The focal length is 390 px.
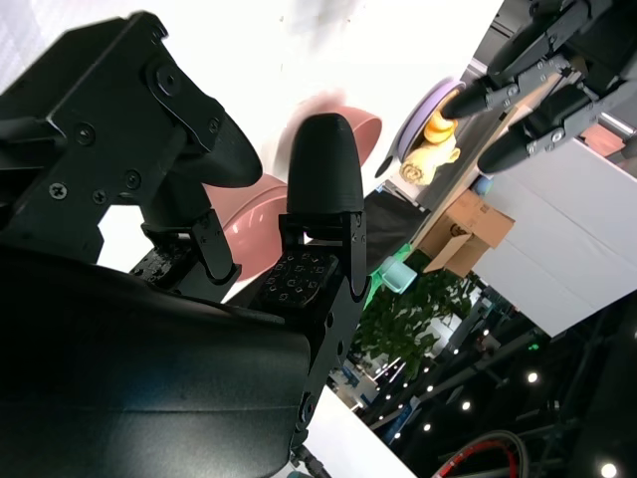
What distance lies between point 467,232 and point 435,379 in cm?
379.3

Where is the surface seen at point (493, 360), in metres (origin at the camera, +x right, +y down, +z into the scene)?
(2.149, 1.494, 4.879)

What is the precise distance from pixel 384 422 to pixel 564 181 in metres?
4.356

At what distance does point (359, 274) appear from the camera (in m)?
0.139

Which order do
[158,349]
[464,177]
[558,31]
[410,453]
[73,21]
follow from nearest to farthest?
[158,349] < [73,21] < [558,31] < [464,177] < [410,453]

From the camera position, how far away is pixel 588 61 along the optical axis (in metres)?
0.253

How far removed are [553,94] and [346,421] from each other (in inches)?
82.16

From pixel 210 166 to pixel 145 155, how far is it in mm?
24

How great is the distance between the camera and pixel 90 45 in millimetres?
72

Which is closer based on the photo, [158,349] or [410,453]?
[158,349]

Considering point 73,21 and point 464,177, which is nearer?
point 73,21

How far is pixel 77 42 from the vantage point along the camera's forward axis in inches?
2.90

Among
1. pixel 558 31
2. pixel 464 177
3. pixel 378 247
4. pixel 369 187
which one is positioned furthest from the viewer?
pixel 464 177

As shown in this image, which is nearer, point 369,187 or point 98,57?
point 98,57

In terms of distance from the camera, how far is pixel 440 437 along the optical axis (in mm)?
5028

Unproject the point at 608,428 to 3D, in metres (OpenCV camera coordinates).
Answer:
(2.207, 1.438, 2.978)

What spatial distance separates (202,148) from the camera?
0.094 m

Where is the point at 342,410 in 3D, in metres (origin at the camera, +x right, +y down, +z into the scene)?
(0.115, 0.902, 2.087)

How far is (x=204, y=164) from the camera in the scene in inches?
3.95

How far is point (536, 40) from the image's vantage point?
240mm

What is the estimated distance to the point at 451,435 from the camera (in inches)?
196.81

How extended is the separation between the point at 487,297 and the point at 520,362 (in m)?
0.881

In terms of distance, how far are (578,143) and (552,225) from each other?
0.443m
